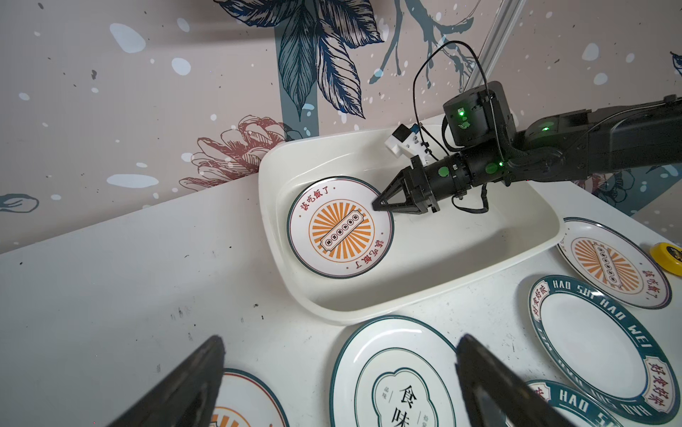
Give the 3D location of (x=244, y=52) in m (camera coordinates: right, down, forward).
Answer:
(-0.156, -0.238, 0.392)

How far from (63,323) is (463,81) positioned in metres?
1.02

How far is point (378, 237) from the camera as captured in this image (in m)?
0.41

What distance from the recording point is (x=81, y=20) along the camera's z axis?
0.914 ft

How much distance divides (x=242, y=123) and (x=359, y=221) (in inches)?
11.13

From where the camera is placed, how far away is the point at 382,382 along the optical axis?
0.956ft

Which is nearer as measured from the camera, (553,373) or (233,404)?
(233,404)

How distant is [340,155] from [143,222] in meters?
0.37

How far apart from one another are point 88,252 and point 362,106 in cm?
58.7

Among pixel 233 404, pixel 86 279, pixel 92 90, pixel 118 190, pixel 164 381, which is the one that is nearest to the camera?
pixel 164 381

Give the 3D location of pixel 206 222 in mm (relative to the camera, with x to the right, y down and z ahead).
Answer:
(-234, 23, 422)

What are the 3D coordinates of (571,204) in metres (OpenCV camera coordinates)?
(0.535, -0.008, 0.552)

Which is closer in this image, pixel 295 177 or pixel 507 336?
pixel 507 336

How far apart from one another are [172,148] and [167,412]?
449 millimetres

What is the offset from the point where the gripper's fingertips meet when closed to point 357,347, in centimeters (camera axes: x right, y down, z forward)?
(2.4, 11.5, 21.2)

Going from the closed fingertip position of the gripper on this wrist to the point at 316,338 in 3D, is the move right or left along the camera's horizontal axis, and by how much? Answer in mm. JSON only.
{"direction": "left", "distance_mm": 30}

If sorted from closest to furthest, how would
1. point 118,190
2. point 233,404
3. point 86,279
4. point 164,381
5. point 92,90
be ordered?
point 164,381, point 233,404, point 92,90, point 86,279, point 118,190

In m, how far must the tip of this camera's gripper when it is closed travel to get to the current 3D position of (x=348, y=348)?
0.24

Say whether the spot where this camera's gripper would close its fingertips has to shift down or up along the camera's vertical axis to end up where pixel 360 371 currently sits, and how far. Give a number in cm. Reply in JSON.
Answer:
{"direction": "down", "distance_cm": 13.7}

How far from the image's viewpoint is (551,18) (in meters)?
0.59

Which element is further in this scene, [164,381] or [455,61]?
[455,61]

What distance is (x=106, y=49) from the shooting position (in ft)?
1.00

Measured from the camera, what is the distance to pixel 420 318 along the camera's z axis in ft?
1.15

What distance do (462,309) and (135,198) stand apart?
22.62 inches

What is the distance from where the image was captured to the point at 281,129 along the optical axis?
1.680 feet

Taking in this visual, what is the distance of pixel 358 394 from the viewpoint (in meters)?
0.28

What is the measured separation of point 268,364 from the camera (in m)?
0.30
